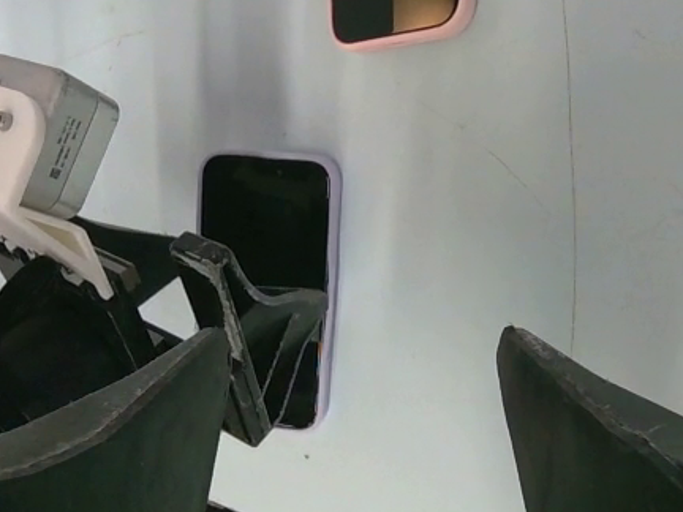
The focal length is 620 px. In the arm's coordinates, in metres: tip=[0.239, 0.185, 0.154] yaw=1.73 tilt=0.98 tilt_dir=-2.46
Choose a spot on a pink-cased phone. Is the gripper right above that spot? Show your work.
Pink-cased phone: pixel (452, 26)
Where the gripper would land: (558, 277)
Offset right in the picture ≈ -0.042 m
Offset up in the picture ≈ 0.108 m
Picture right, in the arm's axes = (cos(yaw), sin(yaw)) = (cos(1.73), sin(1.73)) = (-0.159, 0.987)
Picture up, in the arm's axes = (-sin(yaw), cos(yaw)) = (-0.987, -0.159)
Move = offset right × picture right + offset up × picture up = -0.042 × (-0.159, 0.987) + 0.108 × (-0.987, -0.159) = (-0.100, -0.059) m
Goal = tip + move = (0.239, 0.185) + (-0.100, -0.059) = (0.139, 0.126) m
Length of the move = √((-0.100)² + (-0.059)²) = 0.116 m
Lined up (within 0.02 m)? 0.116 ≥ 0.02, so no
